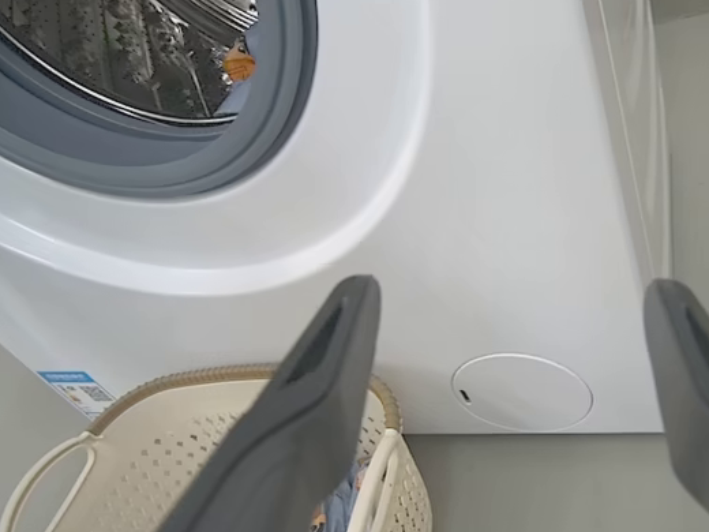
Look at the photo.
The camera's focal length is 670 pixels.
### Check which of point (359, 508) and point (600, 124) is farther from the camera. Reply in plain English.
Of the pair point (359, 508) and point (600, 124), the one farther out is point (359, 508).

### What distance is point (314, 137) from the camera at? In centimeters, please. A rough figure will do. Reply in plain English.
Point (314, 137) appears at a camera distance of 40 cm.

### For this image, determine the depth of point (490, 165). In centimeters, please. A rough figure will do. Reply in plain English.
The z-distance from the camera to point (490, 165) is 35 cm.

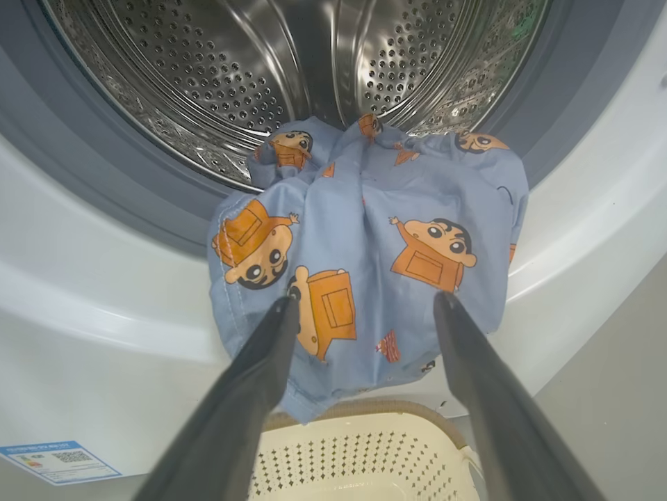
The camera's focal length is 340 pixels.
### Check which of point (402, 213) and the steel drum at (265, 76) is farther from the camera. Reply in plain English.
Of the pair point (402, 213) and the steel drum at (265, 76), the one farther out is the steel drum at (265, 76).

### What distance is the hanging clothes at (363, 264) from the camera at? In centimeters, please. A rough figure will do. Reply in plain English.
The hanging clothes at (363, 264) appears at a camera distance of 19 cm.

### For this image, determine the depth of point (586, 135). In centimeters, please. A rough figure will do. Reply in plain English.
The z-distance from the camera to point (586, 135) is 19 cm.

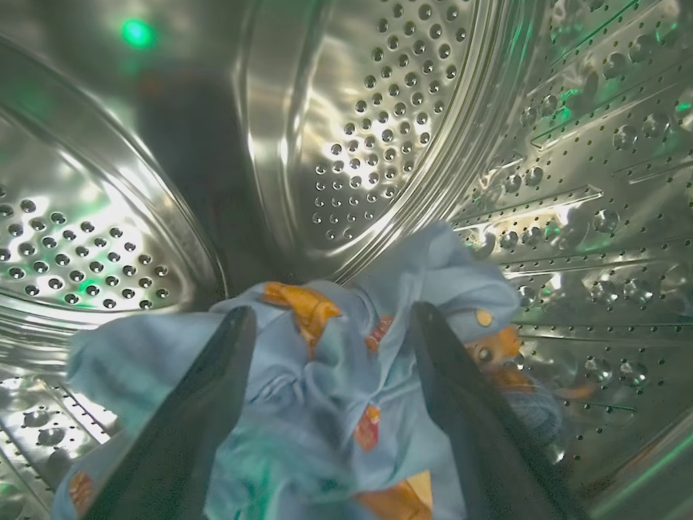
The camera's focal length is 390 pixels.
### What distance is point (291, 32) from the camera at? In centimeters, please. A rough figure will do. Reply in plain English.
Point (291, 32) appears at a camera distance of 24 cm.

### For this image, determine the depth of the washing machine at (392, 86). In centimeters, please. A rough figure will do. Reply in plain English.
The z-distance from the camera to the washing machine at (392, 86) is 29 cm.

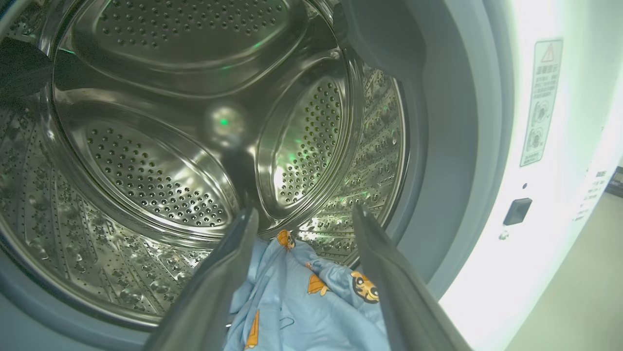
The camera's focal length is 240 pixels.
### What distance is the gasket at (438, 146) from the camera at? In centimeters, please. A rough figure will do. Reply in plain English.
The gasket at (438, 146) appears at a camera distance of 17 cm.

### For this image, determine the depth of point (68, 79). In centimeters, please. A rough figure will do. Reply in plain English.
The z-distance from the camera to point (68, 79) is 33 cm.

